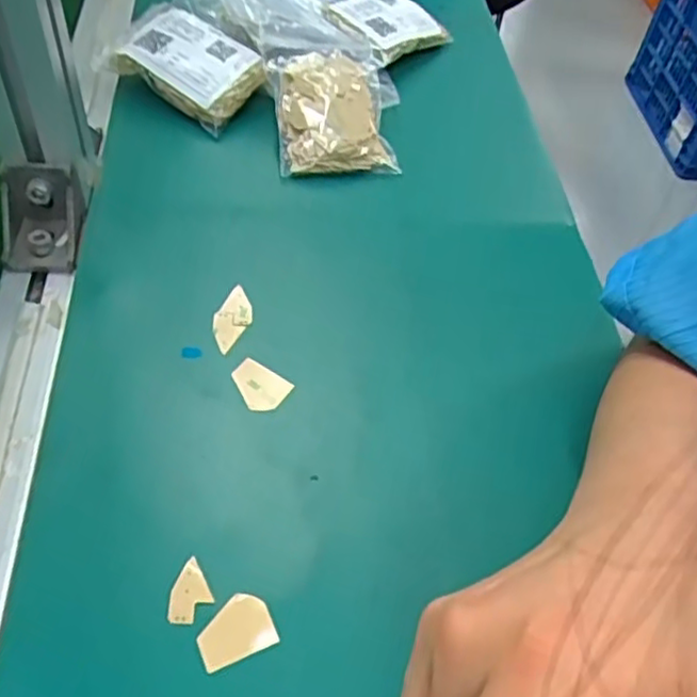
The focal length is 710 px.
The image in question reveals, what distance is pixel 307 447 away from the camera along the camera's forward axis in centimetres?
33.7

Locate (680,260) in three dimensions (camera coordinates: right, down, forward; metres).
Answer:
(0.134, -0.035, 0.284)

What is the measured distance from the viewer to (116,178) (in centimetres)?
43.2

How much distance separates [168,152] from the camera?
1.487 ft

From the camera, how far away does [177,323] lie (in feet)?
1.25

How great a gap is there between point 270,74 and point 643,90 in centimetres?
137.0

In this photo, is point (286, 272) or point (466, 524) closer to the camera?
point (466, 524)

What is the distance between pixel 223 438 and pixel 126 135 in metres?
0.23

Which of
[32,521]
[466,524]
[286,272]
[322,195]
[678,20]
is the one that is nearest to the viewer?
[32,521]

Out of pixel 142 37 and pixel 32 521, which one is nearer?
pixel 32 521

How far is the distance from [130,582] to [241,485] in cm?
6.1

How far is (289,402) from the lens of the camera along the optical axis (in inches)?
13.78

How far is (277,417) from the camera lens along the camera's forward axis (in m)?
0.34

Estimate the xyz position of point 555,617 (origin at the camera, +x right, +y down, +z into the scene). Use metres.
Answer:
(0.044, 0.057, 0.148)

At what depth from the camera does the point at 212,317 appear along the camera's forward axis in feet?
1.24

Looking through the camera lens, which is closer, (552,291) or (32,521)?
(32,521)

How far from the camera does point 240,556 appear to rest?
0.976 feet

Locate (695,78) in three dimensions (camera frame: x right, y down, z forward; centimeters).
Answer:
(71.5, -55.7, 145.9)

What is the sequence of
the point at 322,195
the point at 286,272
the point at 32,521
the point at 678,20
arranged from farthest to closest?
the point at 678,20, the point at 322,195, the point at 286,272, the point at 32,521

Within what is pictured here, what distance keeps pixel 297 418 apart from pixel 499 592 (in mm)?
191

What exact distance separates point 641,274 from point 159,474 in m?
0.23

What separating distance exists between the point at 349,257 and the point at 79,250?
0.486 ft

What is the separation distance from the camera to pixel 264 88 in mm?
487
